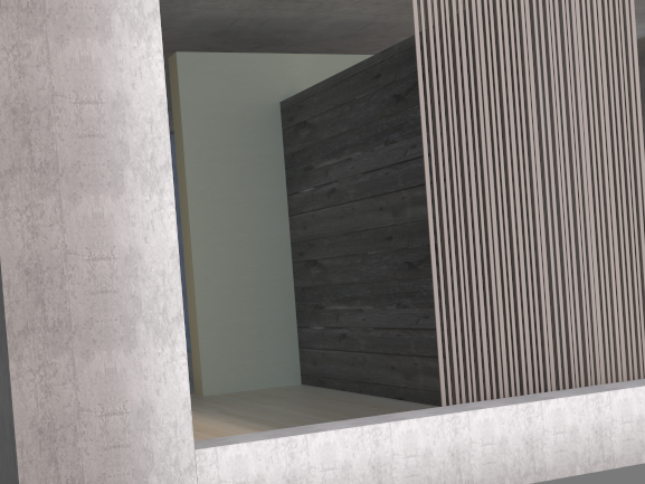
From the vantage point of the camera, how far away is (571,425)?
3907 millimetres

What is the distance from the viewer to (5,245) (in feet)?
9.88

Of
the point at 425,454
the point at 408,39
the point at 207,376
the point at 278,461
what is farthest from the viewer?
the point at 207,376

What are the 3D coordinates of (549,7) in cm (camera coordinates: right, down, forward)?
(94, -97, 426)

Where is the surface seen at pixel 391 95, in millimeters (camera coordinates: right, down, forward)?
(413, -877, 6079)

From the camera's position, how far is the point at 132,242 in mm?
3187

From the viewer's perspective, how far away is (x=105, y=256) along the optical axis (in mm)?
3147

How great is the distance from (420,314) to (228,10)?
9.13ft

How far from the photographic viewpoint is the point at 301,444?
11.2 feet

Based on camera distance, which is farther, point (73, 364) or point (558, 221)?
point (558, 221)

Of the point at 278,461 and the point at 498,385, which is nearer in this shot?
the point at 278,461

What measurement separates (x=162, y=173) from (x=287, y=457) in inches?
41.6

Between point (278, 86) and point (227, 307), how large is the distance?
5.66ft

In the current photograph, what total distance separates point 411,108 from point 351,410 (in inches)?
71.0

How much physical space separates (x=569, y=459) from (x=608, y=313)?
0.72m

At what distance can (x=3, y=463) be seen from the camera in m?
3.28

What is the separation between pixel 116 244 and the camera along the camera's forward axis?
317 centimetres

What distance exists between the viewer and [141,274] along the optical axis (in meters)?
3.19

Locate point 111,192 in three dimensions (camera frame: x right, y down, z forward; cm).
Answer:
(-68, -16, 317)

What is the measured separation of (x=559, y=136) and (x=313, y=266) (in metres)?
3.21

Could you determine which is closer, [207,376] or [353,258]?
[353,258]

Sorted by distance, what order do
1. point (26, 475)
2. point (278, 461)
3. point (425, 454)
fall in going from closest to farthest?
point (26, 475)
point (278, 461)
point (425, 454)

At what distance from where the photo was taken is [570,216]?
13.9 feet
